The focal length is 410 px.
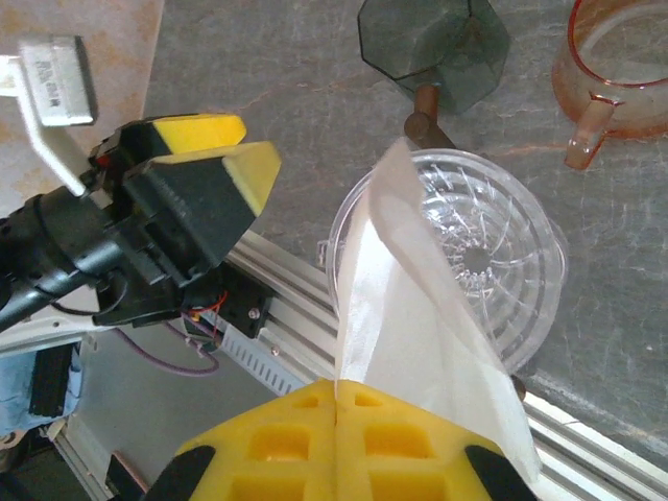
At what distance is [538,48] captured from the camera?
31.5 centimetres

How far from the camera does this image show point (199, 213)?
20.1cm

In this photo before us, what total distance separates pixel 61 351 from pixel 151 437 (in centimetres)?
26.2

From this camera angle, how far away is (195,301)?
0.48 meters

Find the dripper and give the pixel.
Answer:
[496,244]

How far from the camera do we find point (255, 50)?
47.8 cm

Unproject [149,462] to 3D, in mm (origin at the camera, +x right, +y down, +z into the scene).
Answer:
(-301, 344, 645)

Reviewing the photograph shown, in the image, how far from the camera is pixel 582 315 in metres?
0.31

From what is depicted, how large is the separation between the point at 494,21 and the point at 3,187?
2.143 feet

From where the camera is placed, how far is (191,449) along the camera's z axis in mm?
63

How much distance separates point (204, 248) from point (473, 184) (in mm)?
134

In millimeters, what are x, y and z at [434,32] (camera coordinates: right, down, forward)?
(63, -140, 264)

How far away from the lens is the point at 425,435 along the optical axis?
0.07m

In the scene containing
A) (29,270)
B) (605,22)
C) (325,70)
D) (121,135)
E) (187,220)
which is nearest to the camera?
(187,220)

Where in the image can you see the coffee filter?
[418,324]

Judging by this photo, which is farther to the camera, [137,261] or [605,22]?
[605,22]

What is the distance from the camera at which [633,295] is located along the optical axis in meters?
0.29

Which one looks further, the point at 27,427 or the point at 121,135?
the point at 27,427

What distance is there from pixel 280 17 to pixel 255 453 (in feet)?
1.60
